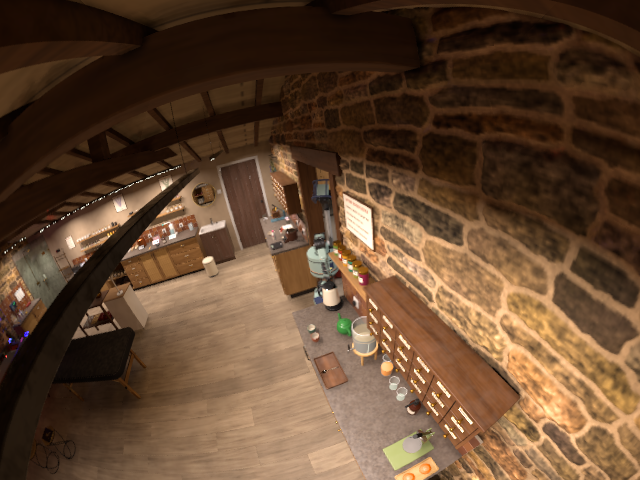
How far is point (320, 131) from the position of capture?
72.45 inches

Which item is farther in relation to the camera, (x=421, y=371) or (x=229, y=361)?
(x=229, y=361)

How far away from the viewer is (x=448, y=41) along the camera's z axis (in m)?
0.497

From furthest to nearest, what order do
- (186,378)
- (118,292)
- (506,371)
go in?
(118,292) → (186,378) → (506,371)

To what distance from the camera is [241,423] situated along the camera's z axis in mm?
1945

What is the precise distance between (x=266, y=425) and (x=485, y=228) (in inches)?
101.14

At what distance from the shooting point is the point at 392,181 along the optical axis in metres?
1.134

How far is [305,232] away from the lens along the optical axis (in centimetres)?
339.4

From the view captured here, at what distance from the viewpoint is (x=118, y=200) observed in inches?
157.44

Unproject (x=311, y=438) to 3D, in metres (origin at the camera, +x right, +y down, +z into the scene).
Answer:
(-0.082, 1.916, 1.772)

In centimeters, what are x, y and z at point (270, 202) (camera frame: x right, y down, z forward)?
(-111.7, -84.6, 531.5)

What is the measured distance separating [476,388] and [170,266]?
17.947 ft

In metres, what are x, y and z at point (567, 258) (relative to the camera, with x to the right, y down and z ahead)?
(0.643, 0.048, 0.387)

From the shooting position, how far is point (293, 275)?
3580 millimetres

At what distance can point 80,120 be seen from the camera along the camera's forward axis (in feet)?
1.254

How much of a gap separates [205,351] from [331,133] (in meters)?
3.170

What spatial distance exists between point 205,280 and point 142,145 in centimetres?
299.9

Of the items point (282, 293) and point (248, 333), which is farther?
point (282, 293)

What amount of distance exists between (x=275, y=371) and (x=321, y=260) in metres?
1.522

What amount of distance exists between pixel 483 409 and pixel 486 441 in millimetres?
500

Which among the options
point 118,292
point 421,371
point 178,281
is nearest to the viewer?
point 421,371

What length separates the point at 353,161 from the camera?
1.466 m

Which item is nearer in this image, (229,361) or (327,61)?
(327,61)
